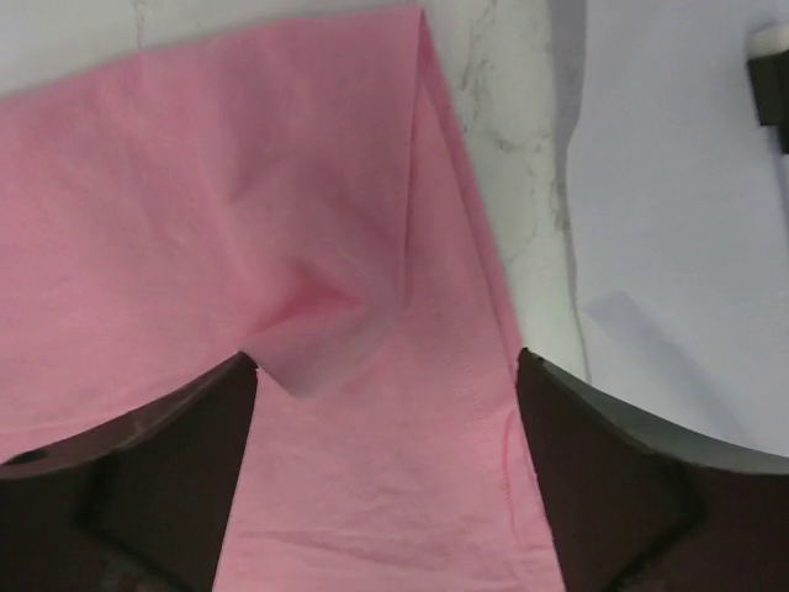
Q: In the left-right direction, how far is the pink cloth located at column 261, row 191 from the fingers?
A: left: 0.043 m
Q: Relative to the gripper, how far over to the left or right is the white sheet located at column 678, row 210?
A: right: 0.104 m
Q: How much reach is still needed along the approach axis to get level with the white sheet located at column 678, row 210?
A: about 0.052 m
